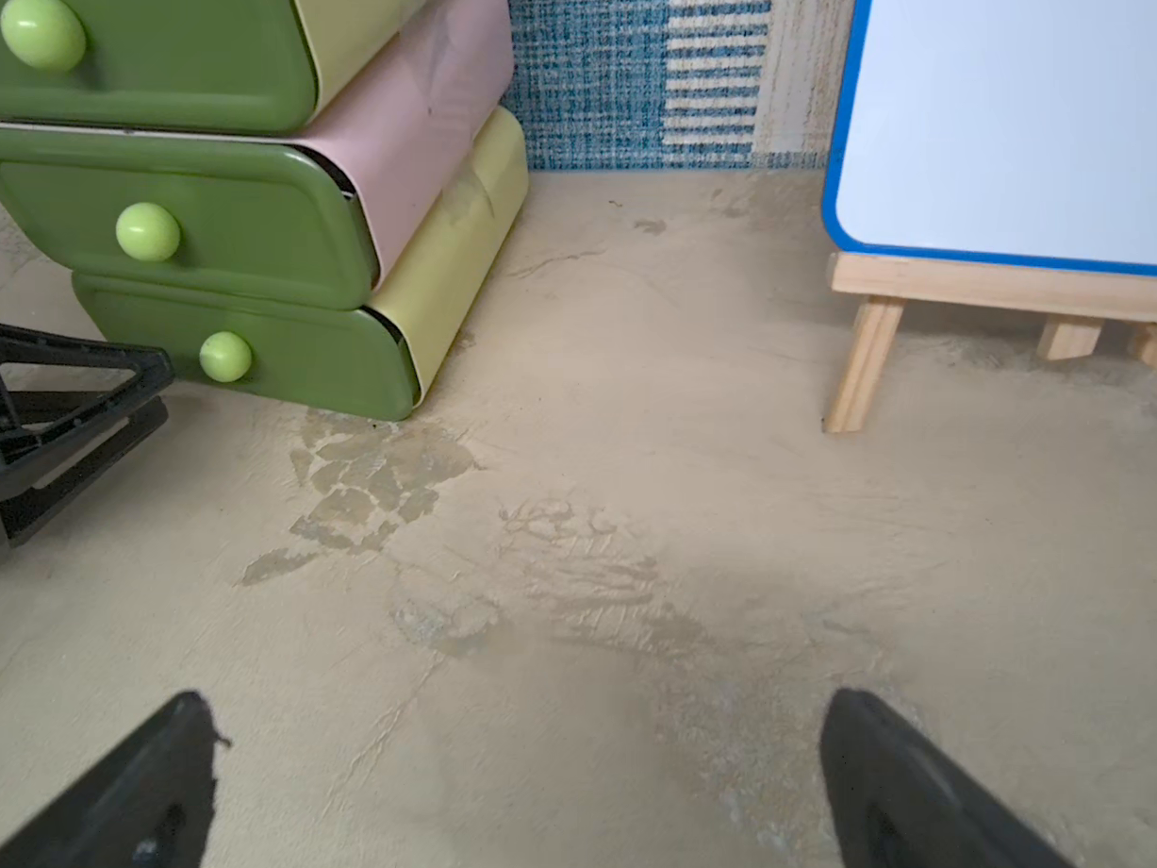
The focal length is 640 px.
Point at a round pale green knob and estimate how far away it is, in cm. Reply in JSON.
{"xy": [45, 35], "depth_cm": 22.5}
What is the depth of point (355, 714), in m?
0.247
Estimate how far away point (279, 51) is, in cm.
21.6
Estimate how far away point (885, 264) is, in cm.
25.4
